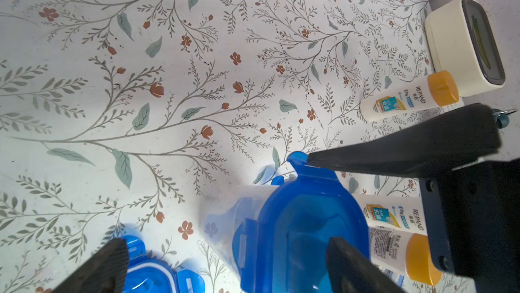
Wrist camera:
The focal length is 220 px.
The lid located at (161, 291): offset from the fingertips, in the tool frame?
left: 6.9 centimeters, down: 14.0 centimeters and forward: 5.7 centimeters

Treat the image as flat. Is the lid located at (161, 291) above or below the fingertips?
below

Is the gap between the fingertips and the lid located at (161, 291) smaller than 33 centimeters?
yes

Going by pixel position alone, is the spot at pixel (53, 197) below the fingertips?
no

